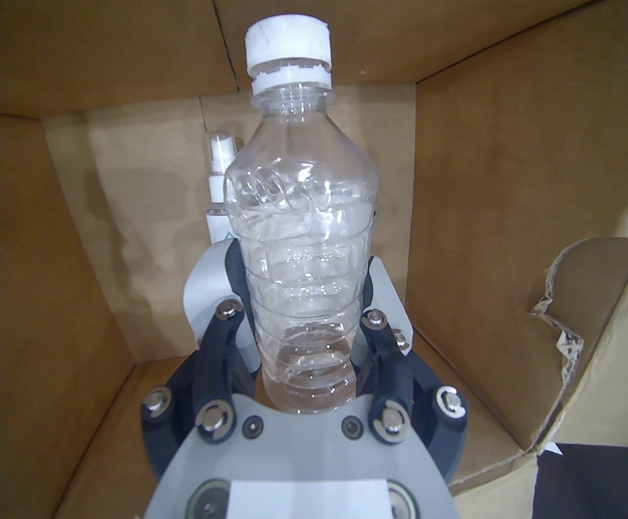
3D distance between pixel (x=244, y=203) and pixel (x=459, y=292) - 7.3 inches.
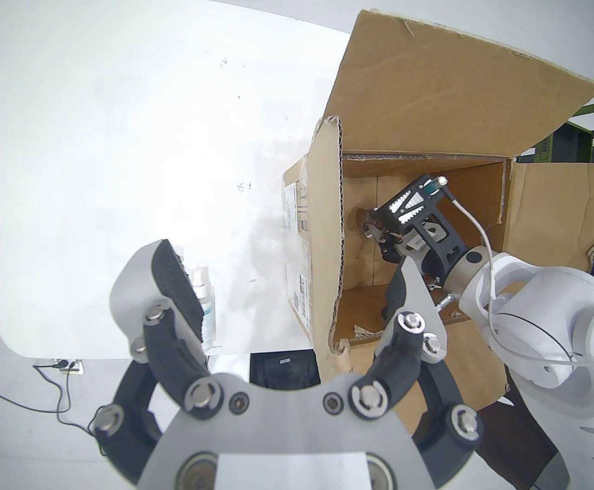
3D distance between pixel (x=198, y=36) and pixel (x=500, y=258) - 20.1 inches.
